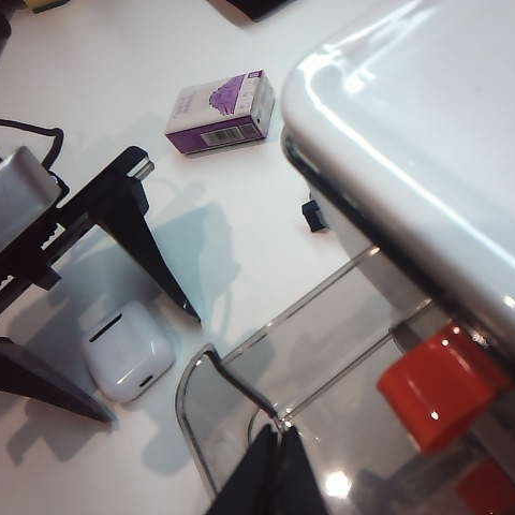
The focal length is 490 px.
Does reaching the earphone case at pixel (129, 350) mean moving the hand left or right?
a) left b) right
a
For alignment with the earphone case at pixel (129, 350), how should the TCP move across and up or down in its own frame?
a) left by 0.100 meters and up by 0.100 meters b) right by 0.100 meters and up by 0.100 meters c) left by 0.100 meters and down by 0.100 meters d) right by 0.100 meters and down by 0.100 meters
c
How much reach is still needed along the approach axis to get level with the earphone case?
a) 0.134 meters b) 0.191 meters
a
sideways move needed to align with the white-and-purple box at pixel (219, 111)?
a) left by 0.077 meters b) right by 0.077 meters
a
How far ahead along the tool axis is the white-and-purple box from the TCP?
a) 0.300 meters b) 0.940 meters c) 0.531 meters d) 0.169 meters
a
